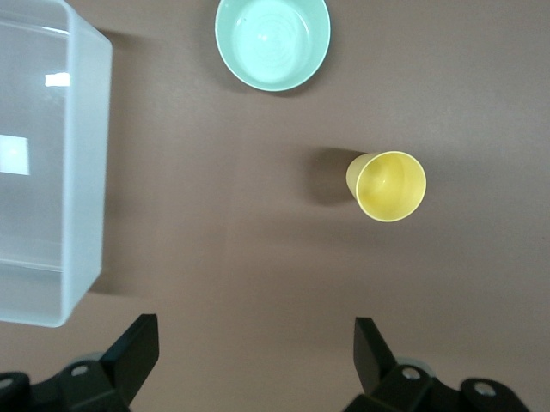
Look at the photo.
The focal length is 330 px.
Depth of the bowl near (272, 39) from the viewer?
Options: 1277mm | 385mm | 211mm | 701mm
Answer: 385mm
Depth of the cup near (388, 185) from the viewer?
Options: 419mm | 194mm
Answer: 419mm
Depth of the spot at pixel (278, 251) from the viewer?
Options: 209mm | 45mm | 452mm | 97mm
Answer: 452mm
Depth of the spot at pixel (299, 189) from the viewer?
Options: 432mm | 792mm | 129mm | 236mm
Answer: 432mm
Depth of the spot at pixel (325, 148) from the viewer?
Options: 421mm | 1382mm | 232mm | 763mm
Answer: 421mm
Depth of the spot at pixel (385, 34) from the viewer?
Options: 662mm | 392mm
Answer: 392mm
